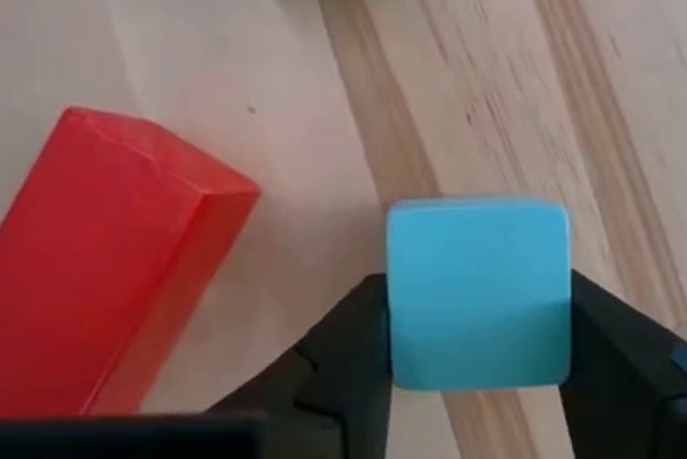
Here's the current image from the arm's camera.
1. Bucketing x into two bins where bin 0 is the left half, which does the red block @ (131,206) fall in, column 0 or column 1?
column 0
2. If this photo were flipped vertically, which side would the red block @ (131,206) be on, right or left?
left
3. Which side edge of the image, left or right, would the small teal block @ (480,250) reach if pushed sideways along the longest route out?
left
4. To keep a napkin apart from the small teal block @ (480,250), which side of the photo, right or left, should it be placed on?
left
